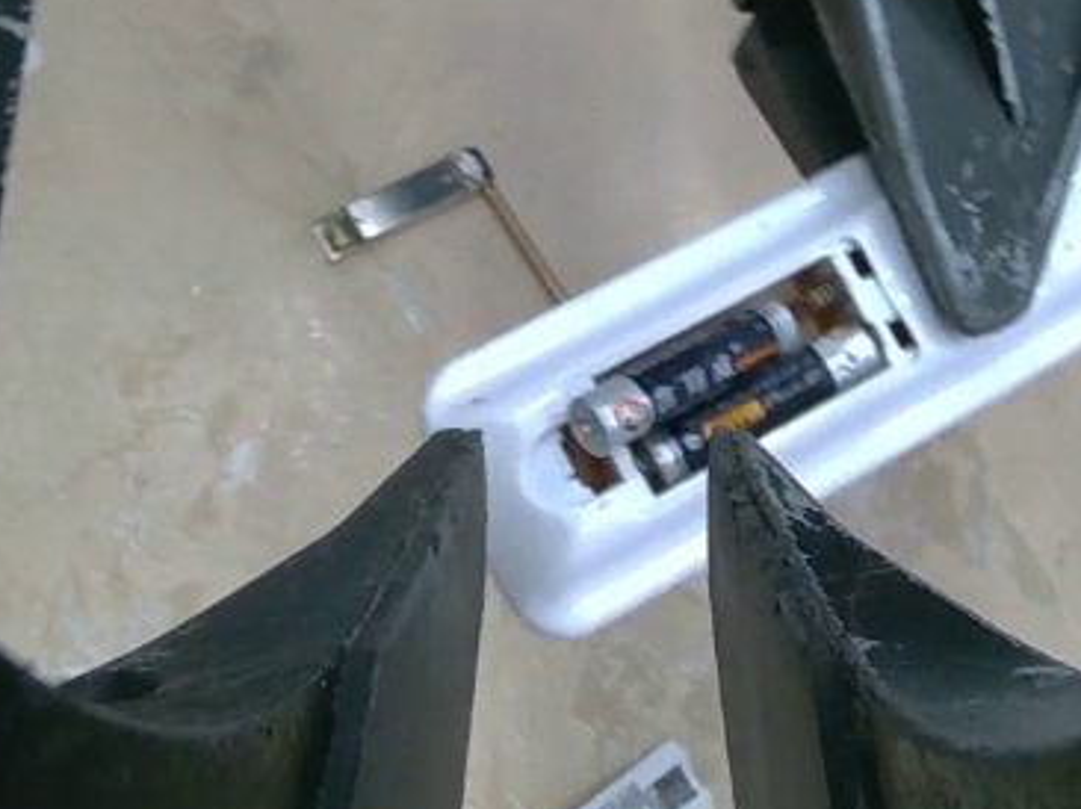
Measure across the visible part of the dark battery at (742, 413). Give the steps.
Real size ≈ 4.5 cm
Opposite edges: (643, 471), (876, 338)
Size in the image = sqrt((876 - 643)^2 + (471 - 338)^2) = 268 px
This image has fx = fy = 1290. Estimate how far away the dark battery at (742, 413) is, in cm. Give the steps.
Depth = focal length * real size / size in the image = 1290 * 4.5 / 268 = 21.7 cm
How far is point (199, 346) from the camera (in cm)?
37.3
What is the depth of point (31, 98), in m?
0.386
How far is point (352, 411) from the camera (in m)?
0.380
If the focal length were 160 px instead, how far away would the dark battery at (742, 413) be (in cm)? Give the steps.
Depth = focal length * real size / size in the image = 160 * 4.5 / 268 = 2.7 cm
